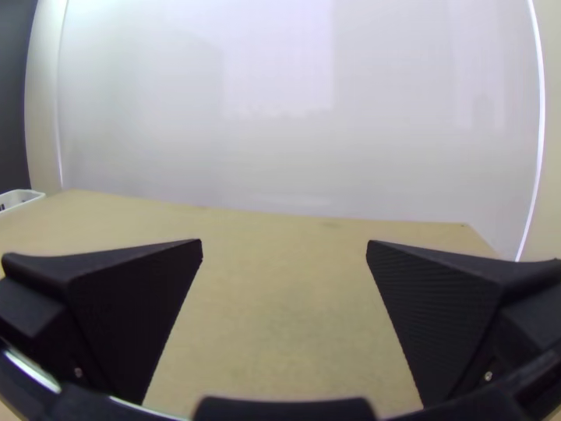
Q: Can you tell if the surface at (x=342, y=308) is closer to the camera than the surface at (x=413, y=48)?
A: yes
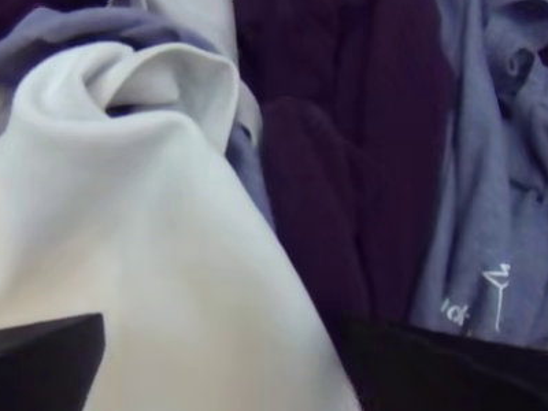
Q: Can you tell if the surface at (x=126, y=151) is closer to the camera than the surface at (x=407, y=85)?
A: yes
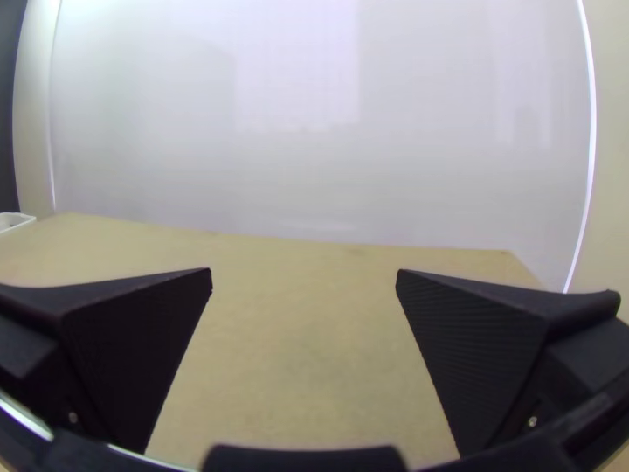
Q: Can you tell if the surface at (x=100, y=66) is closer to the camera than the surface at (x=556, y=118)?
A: no
